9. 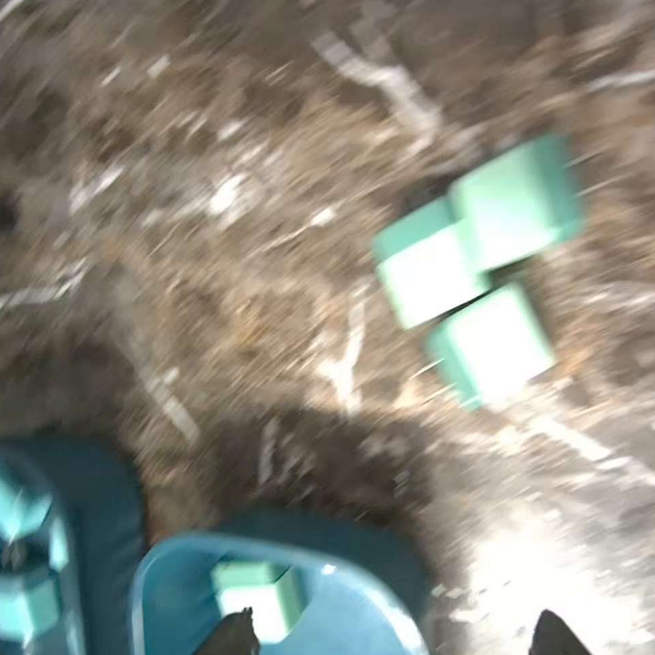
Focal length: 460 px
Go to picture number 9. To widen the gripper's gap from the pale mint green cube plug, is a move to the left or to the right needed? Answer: Left
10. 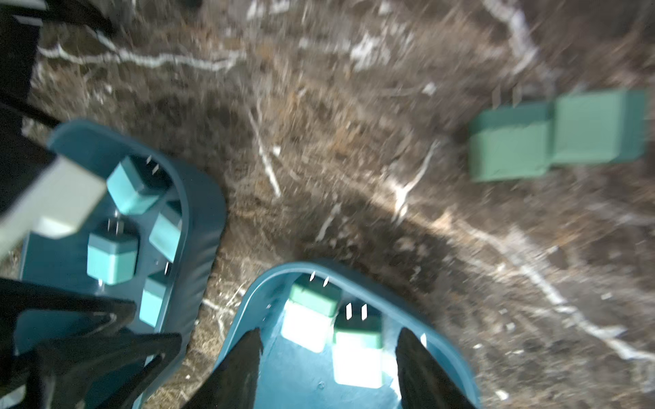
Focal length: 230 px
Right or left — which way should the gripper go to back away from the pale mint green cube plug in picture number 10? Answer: Right
